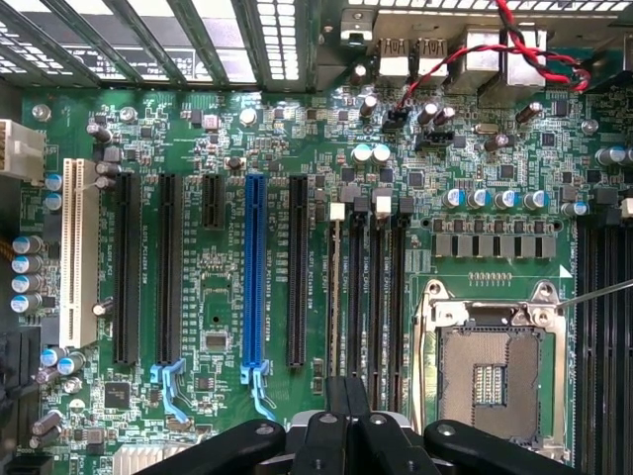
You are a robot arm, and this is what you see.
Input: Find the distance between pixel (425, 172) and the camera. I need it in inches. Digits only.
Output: 7.7
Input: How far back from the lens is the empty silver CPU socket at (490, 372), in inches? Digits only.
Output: 7.6
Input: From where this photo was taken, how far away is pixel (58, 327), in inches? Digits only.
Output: 7.3
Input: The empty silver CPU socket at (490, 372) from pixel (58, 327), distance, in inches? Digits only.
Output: 8.4
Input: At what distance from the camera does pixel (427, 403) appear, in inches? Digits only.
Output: 7.5
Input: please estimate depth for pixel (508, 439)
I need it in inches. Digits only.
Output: 7.5
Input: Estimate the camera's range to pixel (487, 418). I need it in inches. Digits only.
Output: 7.5
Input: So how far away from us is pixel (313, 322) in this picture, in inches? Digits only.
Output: 7.6
